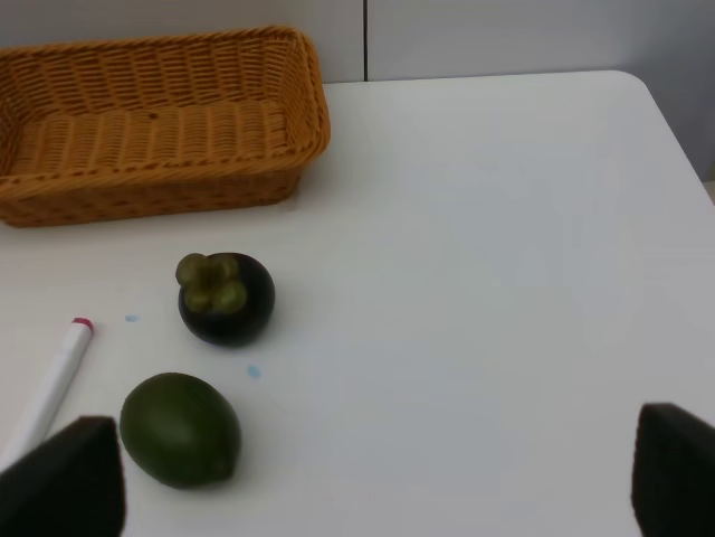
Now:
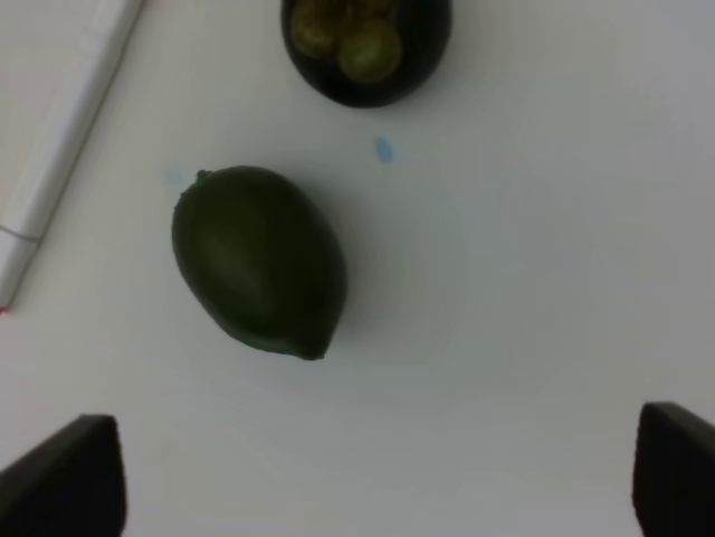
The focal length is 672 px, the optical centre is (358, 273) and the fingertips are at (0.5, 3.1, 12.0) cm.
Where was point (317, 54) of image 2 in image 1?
[200, 308]
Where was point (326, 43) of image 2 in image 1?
[205, 300]
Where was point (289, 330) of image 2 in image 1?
[209, 460]
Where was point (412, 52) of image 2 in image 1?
[253, 294]
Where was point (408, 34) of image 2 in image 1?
[249, 284]
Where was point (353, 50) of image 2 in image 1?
[220, 295]
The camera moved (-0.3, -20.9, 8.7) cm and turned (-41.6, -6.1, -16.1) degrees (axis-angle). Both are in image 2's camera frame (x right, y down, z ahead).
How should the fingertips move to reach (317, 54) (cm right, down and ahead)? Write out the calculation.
In image 1: (200, 308)
Lens distortion: small
Corrected for the turn = (200, 308) rotated by (41.6, 6.1, 16.1) degrees = (320, -305)
Parallax in y = -305 - 54 = -359 px
Pixels from centre = -305 - 273 = -578 px
Depth = (focal length * move down - pixels from centre * move ahead) / parallax = (672 * (-20.9) - (-578) * 8.7) / (-359) = (-14044.8 - (-5028.6)) / (-359) = -9016.2 / (-359) = 25.1 cm
Right of the camera = (x - centre x) * depth / focal length = (317 - 358) * 25.1 / 672 = -1.5 cm
Down from the camera = (y - centre y) * depth / focal length = (54 - 273) * 25.1 / 672 = -8.2 cm
From the fingertips = (right, down, depth) - fingertips = (-1.5, -8.2, 25.1) - (0.5, 3.1, 12.0) = (-2.0, -11.3, 13.1) cm
If I closed now, would that point be between the fingertips? no
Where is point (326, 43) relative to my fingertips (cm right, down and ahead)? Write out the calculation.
In image 1: (205, 300)
Lens distortion: small
Corrected for the turn = (205, 300) rotated by (41.6, 6.1, 16.1) degrees = (328, -317)
Parallax in y = -317 - 43 = -360 px
Pixels from centre = -317 - 273 = -590 px
Depth = (focal length * move down - pixels from centre * move ahead) / parallax = (672 * (-20.9) - (-590) * 8.7) / (-360) = (-14044.8 - (-5133)) / (-360) = -8911.8 / (-360) = 24.8 cm
Right of the camera = (x - centre x) * depth / focal length = (326 - 358) * 24.8 / 672 = -1.2 cm
Down from the camera = (y - centre y) * depth / focal length = (43 - 273) * 24.8 / 672 = -8.5 cm
From the fingertips = (right, down, depth) - fingertips = (-1.2, -8.5, 24.8) - (0.5, 3.1, 12.0) = (-1.7, -11.6, 12.8) cm
If I closed now, would that point be between the fingertips? no
